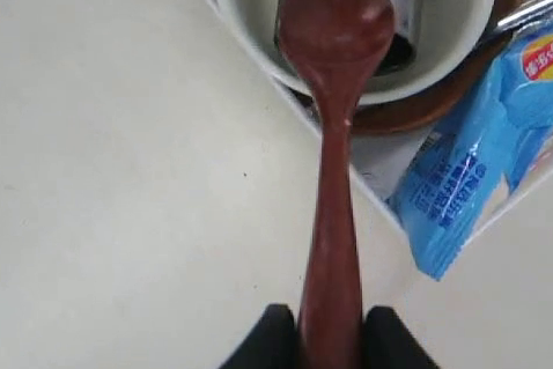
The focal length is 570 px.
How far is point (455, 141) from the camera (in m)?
0.237
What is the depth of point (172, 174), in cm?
34.2
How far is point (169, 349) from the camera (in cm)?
33.9
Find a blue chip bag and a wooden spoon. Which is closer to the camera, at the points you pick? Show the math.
Blue chip bag: at (502, 125), depth ≈ 22.6 cm
Wooden spoon: at (337, 21), depth ≈ 14.7 cm
Comparison: 14.7 < 22.6
Closer: wooden spoon
